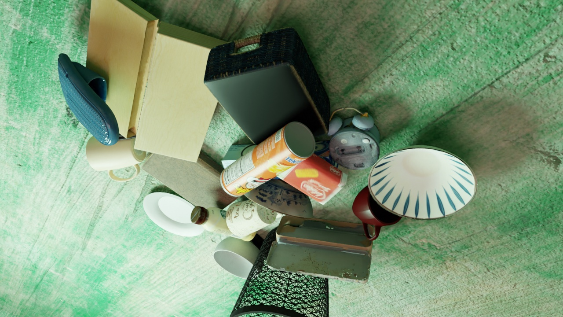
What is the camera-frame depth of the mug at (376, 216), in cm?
79.7
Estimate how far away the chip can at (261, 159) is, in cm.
70.4
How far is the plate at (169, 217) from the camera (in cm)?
105.4
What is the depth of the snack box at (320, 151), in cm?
79.8
